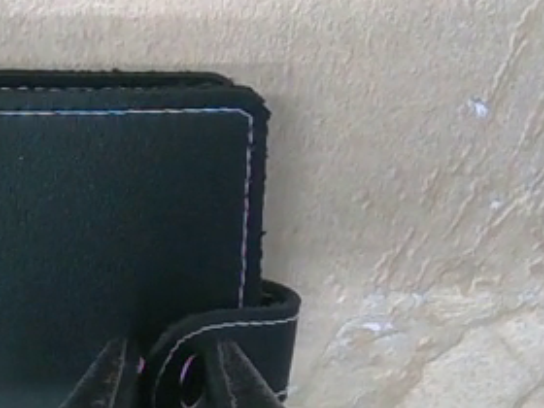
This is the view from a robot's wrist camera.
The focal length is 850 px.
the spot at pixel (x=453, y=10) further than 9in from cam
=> No.
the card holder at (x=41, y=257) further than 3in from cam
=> Yes.
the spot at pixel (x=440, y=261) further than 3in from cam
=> Yes.
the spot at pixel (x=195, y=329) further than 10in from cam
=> No.
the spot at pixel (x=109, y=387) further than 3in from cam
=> Yes.
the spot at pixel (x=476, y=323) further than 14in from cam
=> No.
